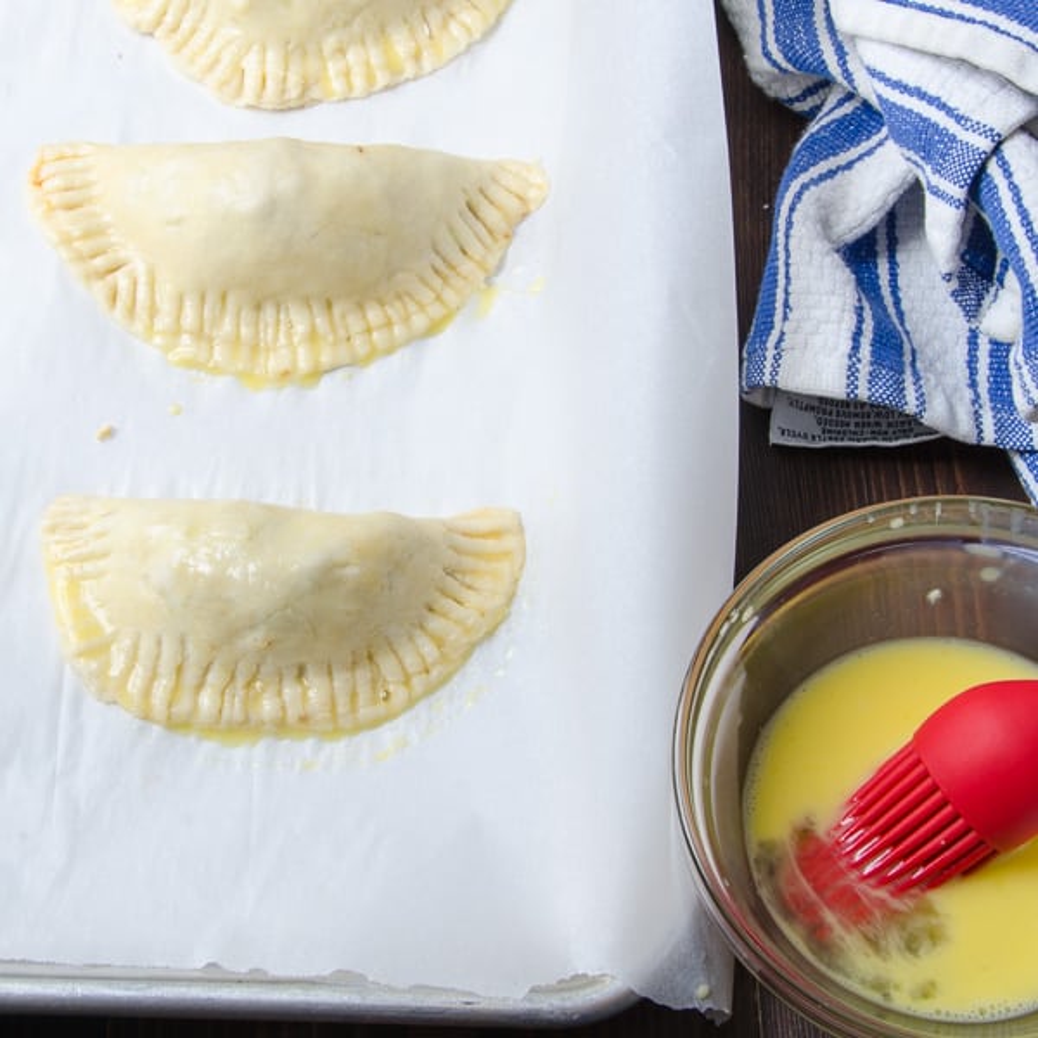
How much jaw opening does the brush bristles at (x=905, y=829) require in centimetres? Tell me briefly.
Roughly 3.2 centimeters.
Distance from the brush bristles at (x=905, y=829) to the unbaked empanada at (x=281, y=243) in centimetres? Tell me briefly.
Around 24.2 centimeters.
